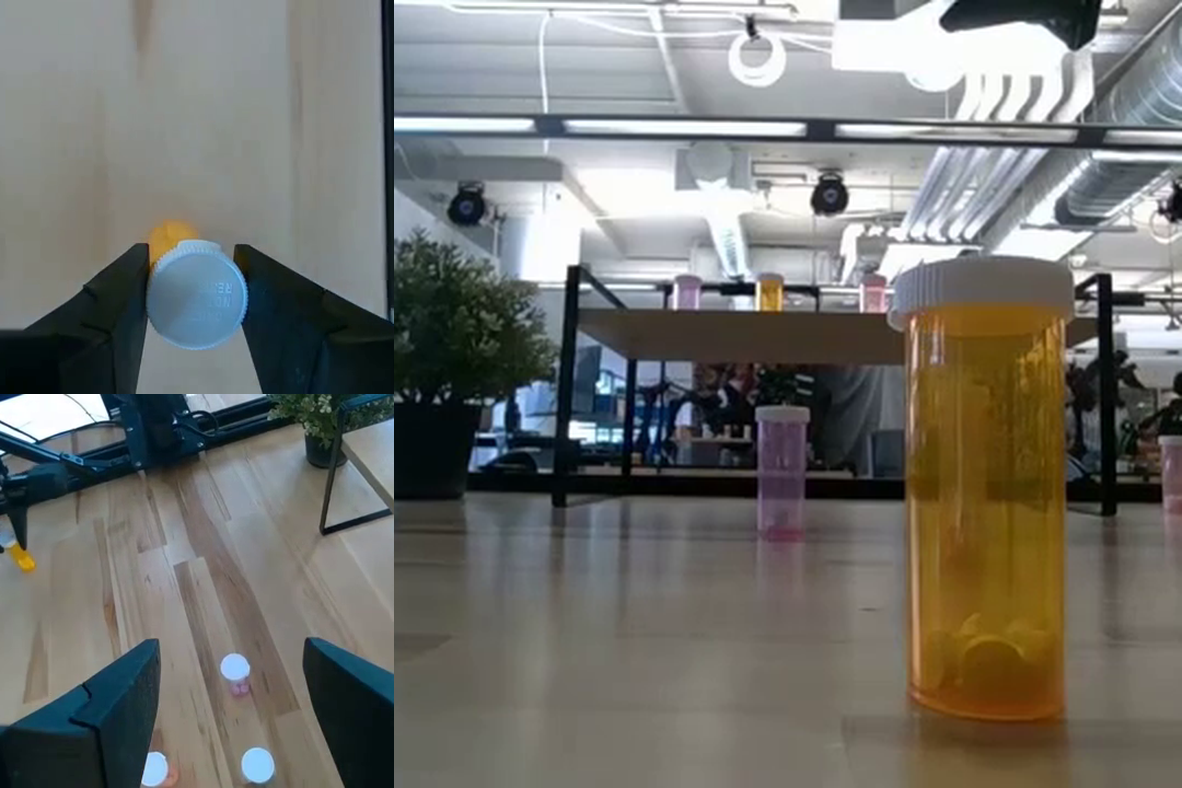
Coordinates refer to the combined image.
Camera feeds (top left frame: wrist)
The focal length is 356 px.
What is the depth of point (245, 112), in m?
0.170
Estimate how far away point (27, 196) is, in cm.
15.6
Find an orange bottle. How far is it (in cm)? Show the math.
Location: (190, 295)
Edge pixels: (194, 349), (200, 239)
Size in pixels = √((200 - 194)² + (349 - 239)²) = 110 px
Actual size ≈ 2.7 cm
Distance = focal length × actual size / size in pixels = 356 × 2.7 / 110 = 8.7 cm
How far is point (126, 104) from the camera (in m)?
0.161
